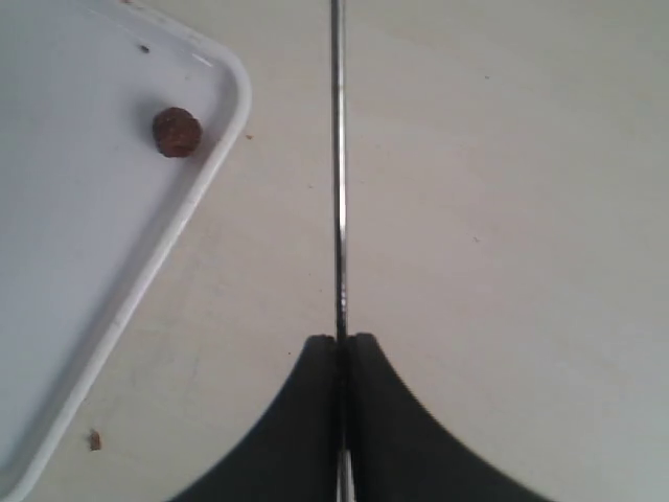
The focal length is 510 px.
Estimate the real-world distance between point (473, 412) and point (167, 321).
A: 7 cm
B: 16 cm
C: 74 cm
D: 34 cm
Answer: B
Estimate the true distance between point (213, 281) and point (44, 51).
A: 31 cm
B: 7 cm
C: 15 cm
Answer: C
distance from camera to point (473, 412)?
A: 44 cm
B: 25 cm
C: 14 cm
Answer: B
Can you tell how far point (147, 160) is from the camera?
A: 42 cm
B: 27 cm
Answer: B
